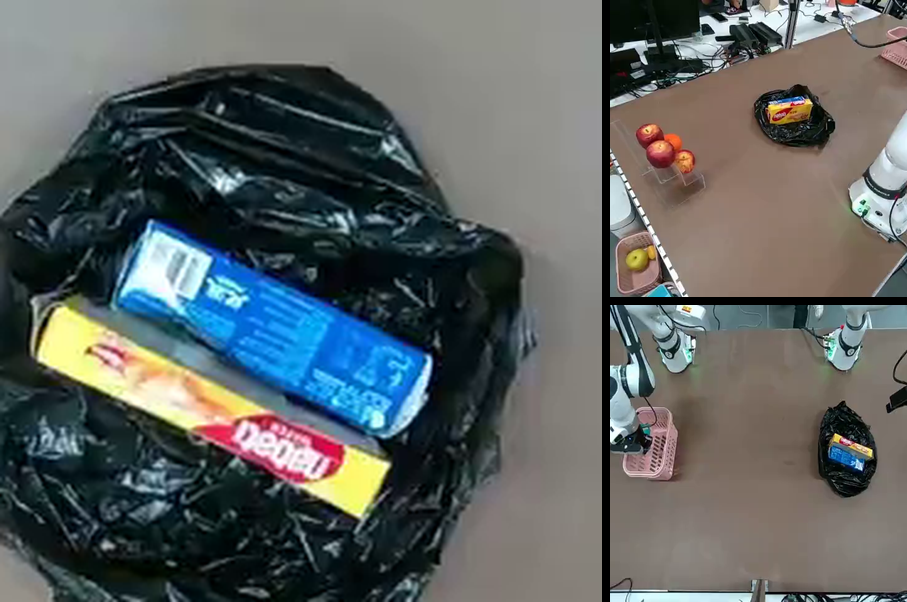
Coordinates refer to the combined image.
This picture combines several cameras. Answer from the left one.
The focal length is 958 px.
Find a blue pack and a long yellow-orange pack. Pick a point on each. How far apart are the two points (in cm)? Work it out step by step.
Blue pack: pixel (271, 332), depth ≈ 53.3 cm
Long yellow-orange pack: pixel (210, 408), depth ≈ 50.8 cm
Offset in the image plane ≈ 5.3 cm
Depth offset = 53.3 - 50.8 = 2.5 cm
Total distance = sqrt(offset in the image plane^2 + depth offset^2) = sqrt(5.3^2 + 2.5^2) = 5.9 cm
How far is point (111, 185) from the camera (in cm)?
52.1
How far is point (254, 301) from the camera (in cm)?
52.6
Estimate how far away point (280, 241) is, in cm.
55.3
